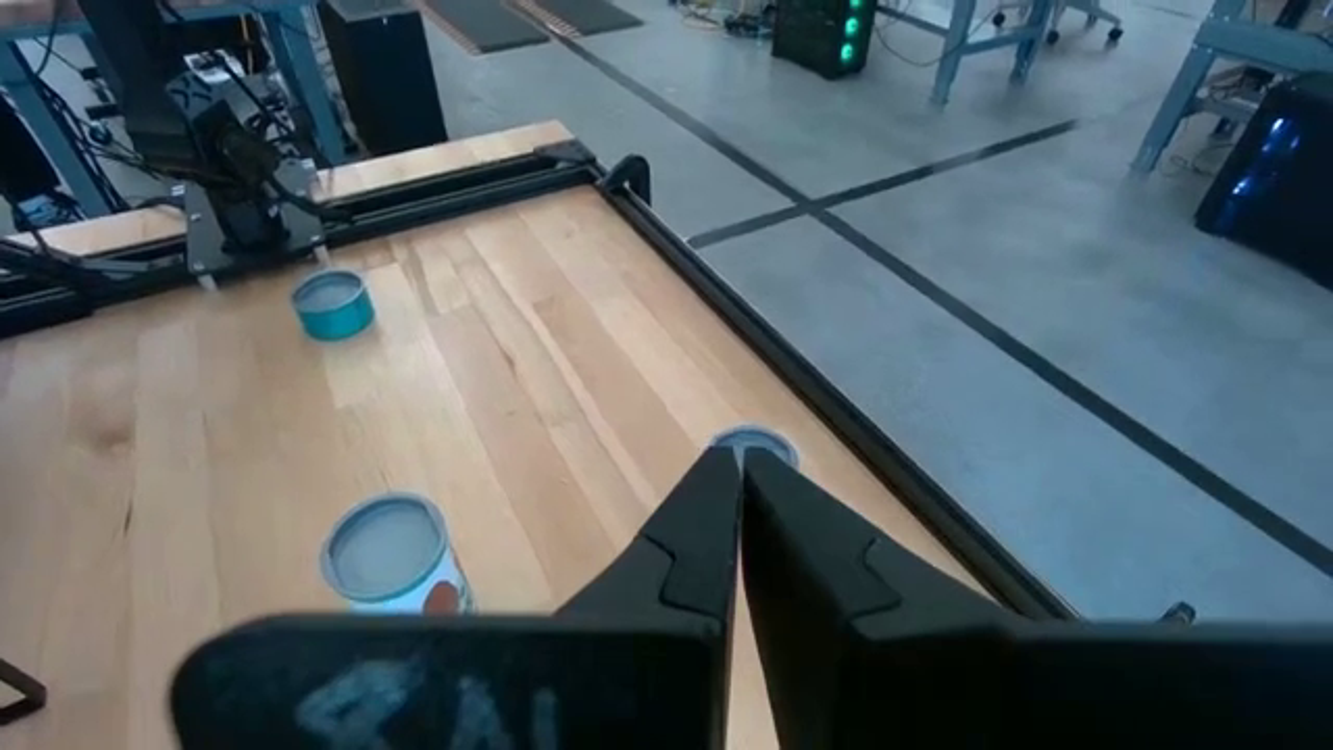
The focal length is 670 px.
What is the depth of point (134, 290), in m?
0.644
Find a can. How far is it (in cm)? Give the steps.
Position in the image: (390, 569)
Edges: (321, 553), (453, 553)
Size in the image = 453 - 321 = 132 px
True size: about 6.8 cm
Depth = focal length * true size / size in the image = 670 * 6.8 / 132 = 34.5 cm
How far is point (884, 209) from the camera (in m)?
2.526
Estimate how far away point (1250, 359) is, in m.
1.924
